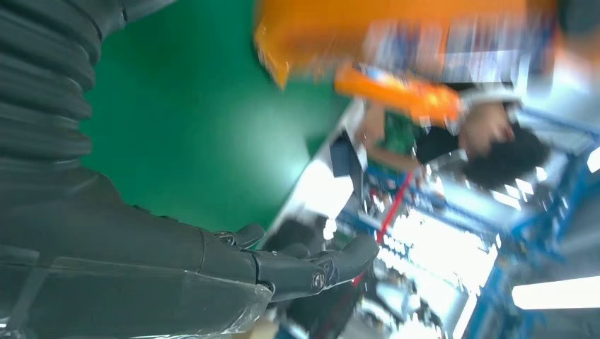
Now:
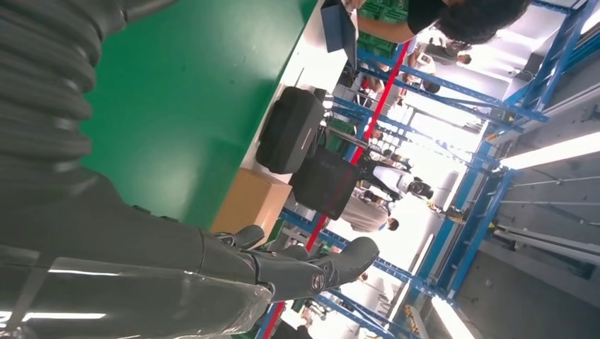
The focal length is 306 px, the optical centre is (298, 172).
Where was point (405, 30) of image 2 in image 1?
[413, 159]
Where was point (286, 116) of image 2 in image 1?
[282, 244]
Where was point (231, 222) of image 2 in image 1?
out of view
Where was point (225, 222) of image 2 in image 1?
out of view
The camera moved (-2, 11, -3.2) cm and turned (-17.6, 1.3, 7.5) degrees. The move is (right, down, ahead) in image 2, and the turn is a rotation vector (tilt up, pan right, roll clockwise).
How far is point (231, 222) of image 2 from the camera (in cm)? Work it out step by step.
Match in image 1: out of view, so can't triangulate
Depth ≈ 86.0 cm
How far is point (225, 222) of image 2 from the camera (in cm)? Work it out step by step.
Match in image 1: out of view, so can't triangulate
Depth ≈ 86.4 cm
